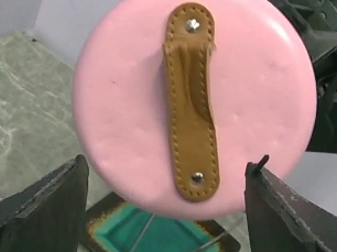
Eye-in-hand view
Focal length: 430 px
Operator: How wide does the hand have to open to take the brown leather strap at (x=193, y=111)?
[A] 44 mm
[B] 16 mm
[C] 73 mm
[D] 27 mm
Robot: B
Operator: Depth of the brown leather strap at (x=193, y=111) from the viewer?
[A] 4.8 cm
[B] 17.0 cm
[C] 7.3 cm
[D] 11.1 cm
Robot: B
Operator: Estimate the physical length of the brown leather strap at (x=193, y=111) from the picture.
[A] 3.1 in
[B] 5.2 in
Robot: A
